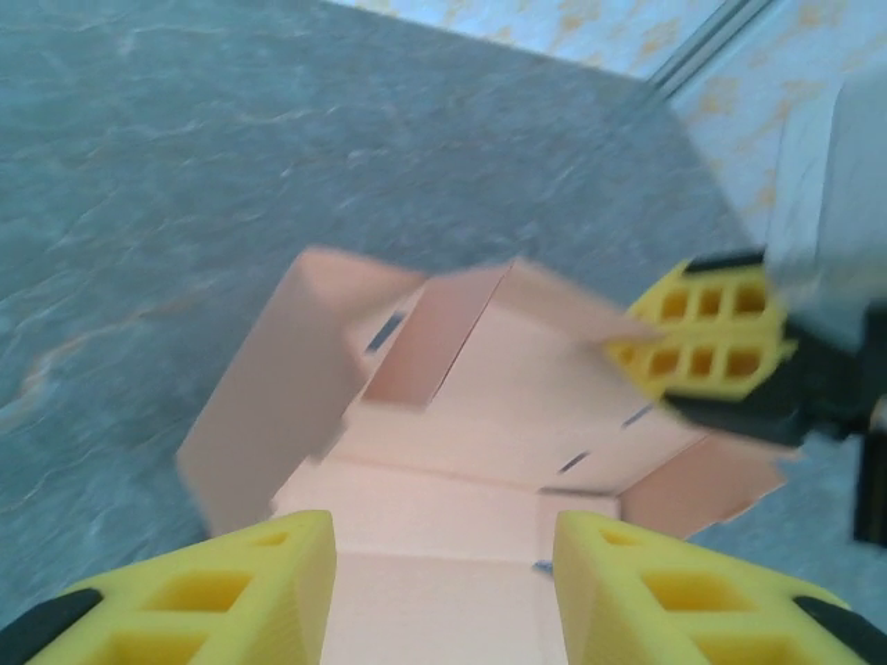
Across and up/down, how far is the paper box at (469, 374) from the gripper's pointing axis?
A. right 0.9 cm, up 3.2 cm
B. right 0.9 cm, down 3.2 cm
B.
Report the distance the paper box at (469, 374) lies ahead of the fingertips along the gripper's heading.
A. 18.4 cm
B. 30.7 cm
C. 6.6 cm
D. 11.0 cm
D.
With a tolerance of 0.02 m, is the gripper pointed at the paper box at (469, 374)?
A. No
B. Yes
A.
